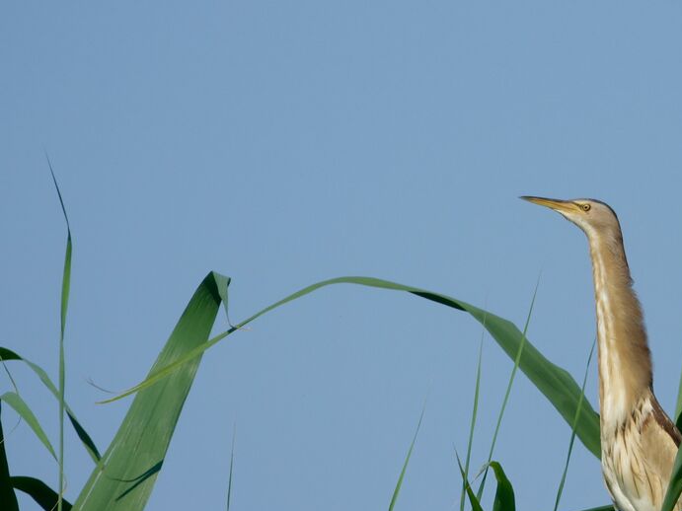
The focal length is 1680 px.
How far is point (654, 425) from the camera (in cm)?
183.7
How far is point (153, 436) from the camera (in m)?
1.230
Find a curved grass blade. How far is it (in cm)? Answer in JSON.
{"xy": [494, 328], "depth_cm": 135.0}
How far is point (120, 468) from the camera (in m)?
1.216
